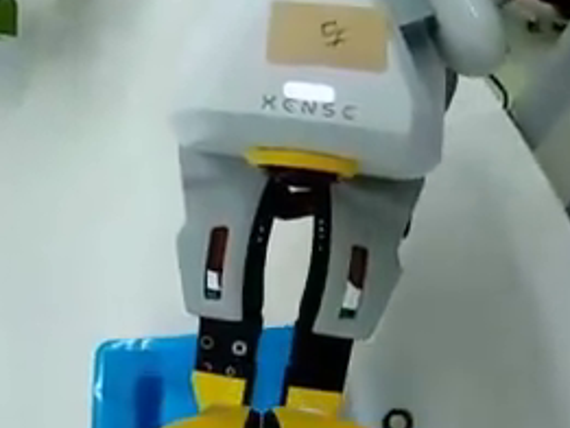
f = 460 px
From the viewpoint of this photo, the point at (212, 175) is 16 cm away.
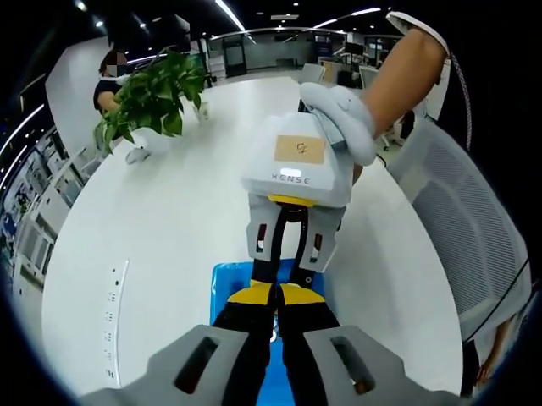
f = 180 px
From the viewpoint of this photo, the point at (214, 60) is 417 cm away.
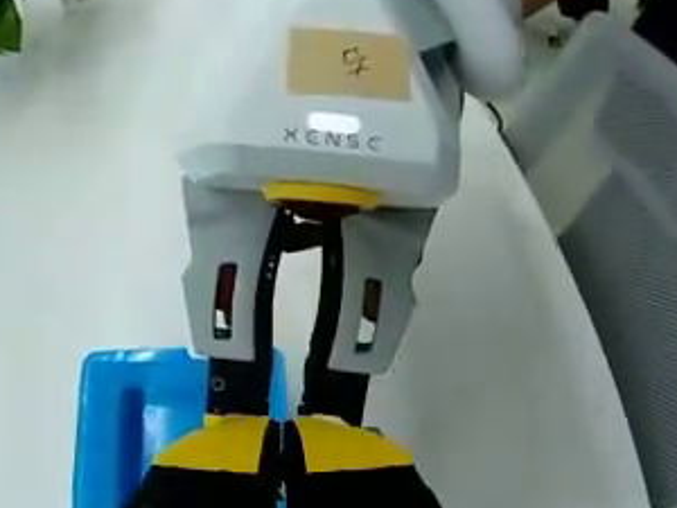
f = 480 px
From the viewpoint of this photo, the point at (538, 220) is 39 cm away.
